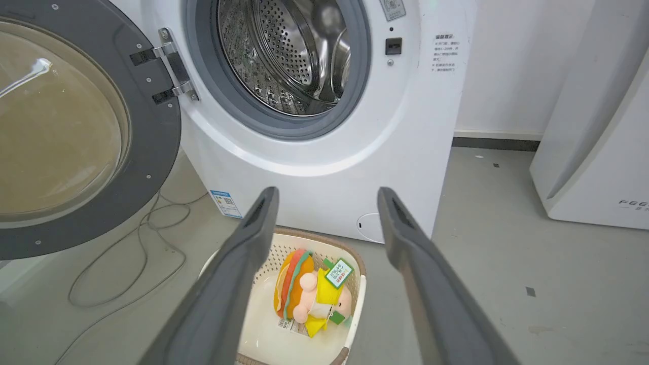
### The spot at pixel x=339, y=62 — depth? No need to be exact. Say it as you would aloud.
seven hundred forty-five millimetres

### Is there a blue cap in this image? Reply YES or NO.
NO

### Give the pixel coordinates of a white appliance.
x=598, y=151

